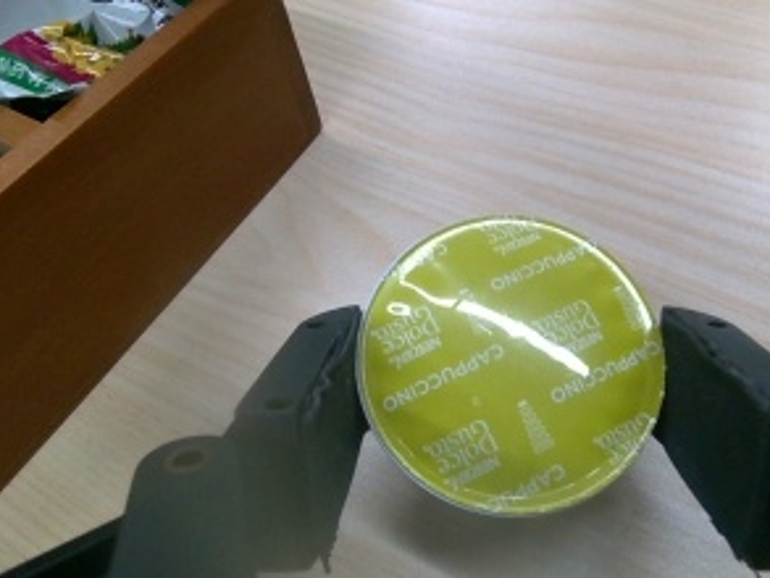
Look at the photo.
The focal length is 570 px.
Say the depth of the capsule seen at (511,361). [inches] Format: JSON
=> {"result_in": 3.4}
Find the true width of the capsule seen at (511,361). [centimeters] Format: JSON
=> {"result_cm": 4.7}
